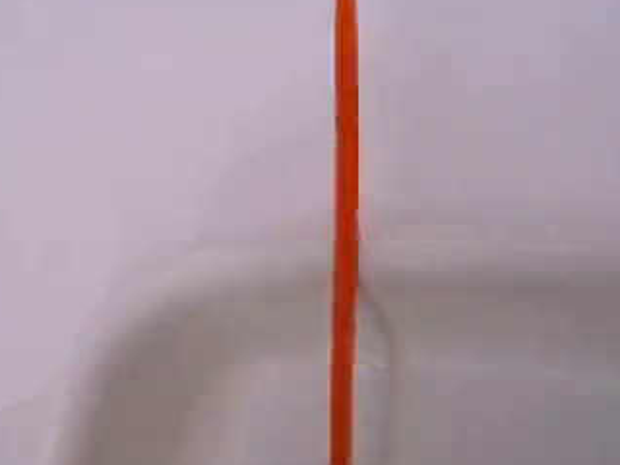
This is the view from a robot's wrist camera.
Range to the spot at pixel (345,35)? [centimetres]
21.8 centimetres
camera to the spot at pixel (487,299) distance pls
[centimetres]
16.0 centimetres
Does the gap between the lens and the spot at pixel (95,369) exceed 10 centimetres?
yes
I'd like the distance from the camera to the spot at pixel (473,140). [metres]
0.198 metres
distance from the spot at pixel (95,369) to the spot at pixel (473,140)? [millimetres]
109 millimetres
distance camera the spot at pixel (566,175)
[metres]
0.188 metres
